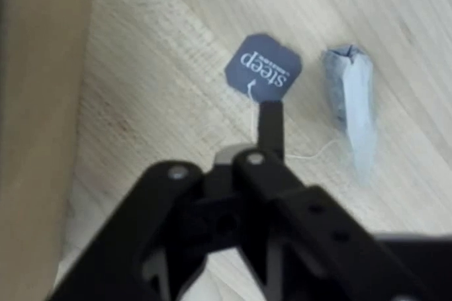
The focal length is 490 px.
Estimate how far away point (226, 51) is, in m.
0.206
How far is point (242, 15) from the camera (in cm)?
20.1
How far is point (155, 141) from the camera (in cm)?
21.8
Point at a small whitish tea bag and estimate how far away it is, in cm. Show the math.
Position in the image: (355, 98)
Endpoints: (334, 112), (373, 107)
Size in the image = sqrt((373 - 334)**2 + (112 - 107)**2) = 39 px
Actual size ~ 1.8 cm
Depth = focal length * actual size / size in the image = 490 * 1.8 / 39 = 22.6 cm
